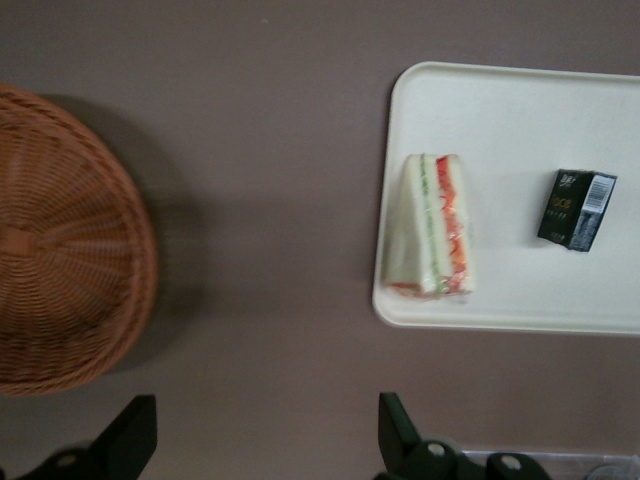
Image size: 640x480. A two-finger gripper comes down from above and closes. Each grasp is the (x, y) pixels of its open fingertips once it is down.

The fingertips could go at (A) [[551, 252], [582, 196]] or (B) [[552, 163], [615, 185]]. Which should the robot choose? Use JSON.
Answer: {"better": "B", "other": "finger_hits_object"}

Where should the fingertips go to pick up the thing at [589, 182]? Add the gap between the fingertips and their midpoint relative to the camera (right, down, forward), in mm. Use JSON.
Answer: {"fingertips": [[556, 250], [588, 165]], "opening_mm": 85, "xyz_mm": [242, -35, 374]}

